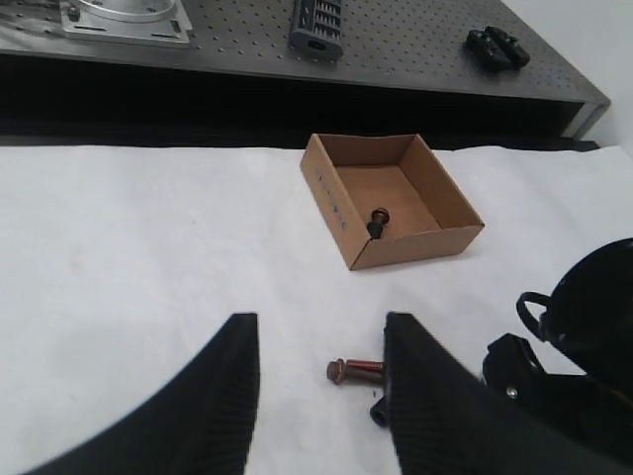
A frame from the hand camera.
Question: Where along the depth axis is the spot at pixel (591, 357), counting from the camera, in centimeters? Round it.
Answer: 24 cm

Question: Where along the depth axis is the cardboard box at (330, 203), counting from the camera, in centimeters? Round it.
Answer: 50 cm

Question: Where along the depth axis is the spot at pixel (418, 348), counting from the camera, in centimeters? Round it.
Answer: 10 cm

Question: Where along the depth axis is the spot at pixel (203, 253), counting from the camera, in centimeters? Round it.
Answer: 44 cm

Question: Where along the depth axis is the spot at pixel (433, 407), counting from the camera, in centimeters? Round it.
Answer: 8 cm

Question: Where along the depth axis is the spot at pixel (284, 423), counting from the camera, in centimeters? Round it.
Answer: 36 cm

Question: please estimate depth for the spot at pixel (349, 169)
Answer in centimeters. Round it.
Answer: 58 cm

